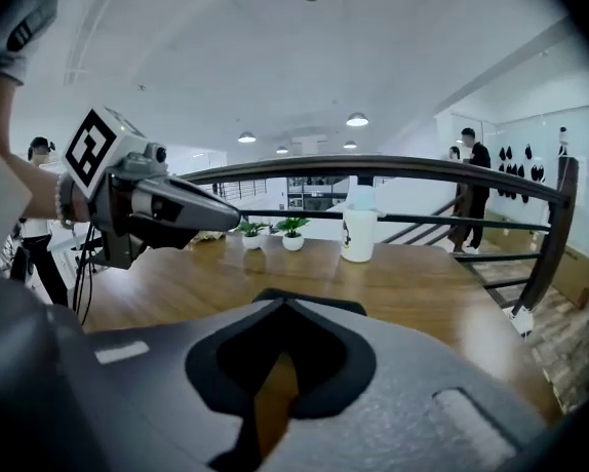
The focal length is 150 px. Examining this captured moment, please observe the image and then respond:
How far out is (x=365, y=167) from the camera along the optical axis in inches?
20.08

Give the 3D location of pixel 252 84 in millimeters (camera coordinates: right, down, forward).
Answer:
(-910, -3442, 2536)

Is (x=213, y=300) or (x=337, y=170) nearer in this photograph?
(x=213, y=300)

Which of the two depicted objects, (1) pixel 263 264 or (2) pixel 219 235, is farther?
(2) pixel 219 235

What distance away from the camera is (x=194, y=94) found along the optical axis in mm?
2217

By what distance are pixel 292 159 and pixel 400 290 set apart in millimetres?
559

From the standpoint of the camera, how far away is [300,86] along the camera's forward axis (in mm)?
2650

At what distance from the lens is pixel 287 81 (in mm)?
2552

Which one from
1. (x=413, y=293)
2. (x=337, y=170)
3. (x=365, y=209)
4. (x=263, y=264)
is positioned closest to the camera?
(x=413, y=293)

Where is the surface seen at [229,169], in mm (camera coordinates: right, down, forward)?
(-308, -313, 659)

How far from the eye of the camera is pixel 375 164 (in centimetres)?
49.5

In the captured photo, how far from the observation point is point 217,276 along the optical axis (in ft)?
1.099

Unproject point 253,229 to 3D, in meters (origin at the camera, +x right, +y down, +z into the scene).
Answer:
(-0.121, -0.019, 0.454)

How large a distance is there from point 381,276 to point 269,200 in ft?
19.316

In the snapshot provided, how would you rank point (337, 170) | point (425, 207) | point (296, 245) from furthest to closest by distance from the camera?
point (425, 207)
point (337, 170)
point (296, 245)

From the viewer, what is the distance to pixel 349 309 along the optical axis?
0.600 ft

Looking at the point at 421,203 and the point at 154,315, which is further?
the point at 421,203

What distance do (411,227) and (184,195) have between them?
7.648 ft

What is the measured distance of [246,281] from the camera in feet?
1.052

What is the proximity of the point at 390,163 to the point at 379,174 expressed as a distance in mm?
58

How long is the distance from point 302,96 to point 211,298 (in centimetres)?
436.1

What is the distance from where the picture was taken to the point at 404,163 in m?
0.461

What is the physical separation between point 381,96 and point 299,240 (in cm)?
423.4
